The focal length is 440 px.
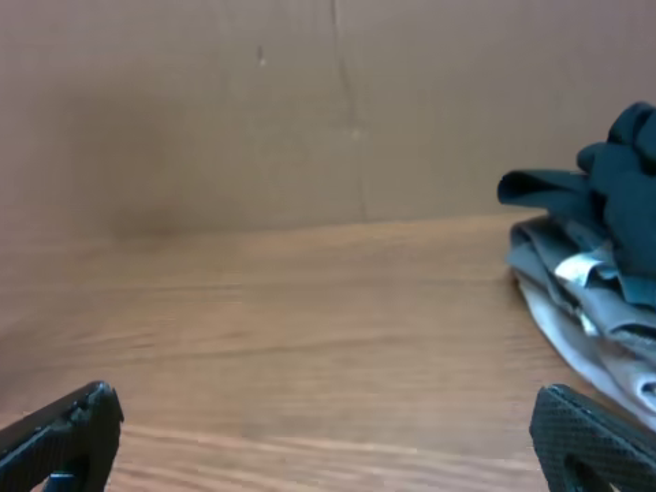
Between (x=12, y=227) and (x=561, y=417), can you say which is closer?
(x=561, y=417)

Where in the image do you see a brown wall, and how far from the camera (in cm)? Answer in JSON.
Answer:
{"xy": [235, 110], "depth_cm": 59.7}

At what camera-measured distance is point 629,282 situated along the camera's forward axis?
265 millimetres

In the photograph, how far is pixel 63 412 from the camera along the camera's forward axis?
7.6 centimetres

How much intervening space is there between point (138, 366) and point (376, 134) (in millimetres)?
392

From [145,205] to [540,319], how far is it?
59.1 cm

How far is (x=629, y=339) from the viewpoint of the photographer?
25.8cm

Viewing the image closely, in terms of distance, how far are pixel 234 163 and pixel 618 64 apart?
1.606 ft

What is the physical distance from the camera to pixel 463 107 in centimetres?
54.3

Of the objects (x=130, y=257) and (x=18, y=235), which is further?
(x=18, y=235)

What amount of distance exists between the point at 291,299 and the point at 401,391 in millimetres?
184

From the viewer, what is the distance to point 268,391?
0.375 metres

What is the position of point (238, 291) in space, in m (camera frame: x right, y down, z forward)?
(-0.108, 0.055, 0.534)

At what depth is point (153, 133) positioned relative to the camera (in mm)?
637

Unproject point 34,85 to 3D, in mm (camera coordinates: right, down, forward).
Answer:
(-424, -232, 632)

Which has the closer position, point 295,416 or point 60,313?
point 295,416

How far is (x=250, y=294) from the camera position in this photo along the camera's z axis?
0.523 meters

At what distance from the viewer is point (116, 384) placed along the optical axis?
0.414m
